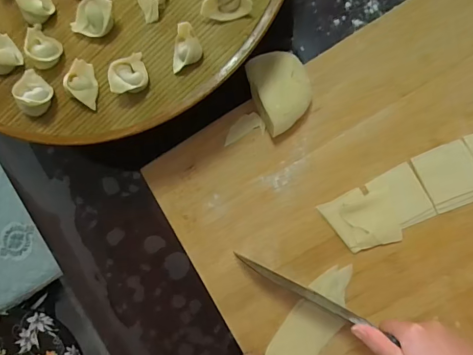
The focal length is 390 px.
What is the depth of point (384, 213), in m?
0.436
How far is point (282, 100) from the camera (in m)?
0.427
